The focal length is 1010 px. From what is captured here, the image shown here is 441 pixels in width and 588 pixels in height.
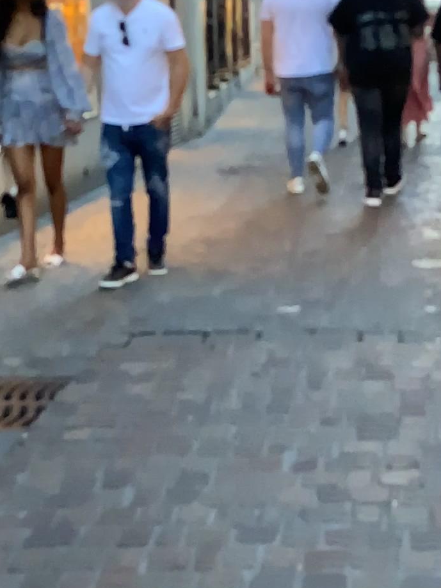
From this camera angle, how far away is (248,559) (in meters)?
2.41

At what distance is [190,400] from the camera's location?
11.5 feet

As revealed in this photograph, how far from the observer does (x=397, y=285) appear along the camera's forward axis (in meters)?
4.90

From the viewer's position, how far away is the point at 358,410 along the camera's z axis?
3335mm

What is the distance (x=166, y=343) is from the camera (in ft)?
13.6

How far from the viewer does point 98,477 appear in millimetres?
2944
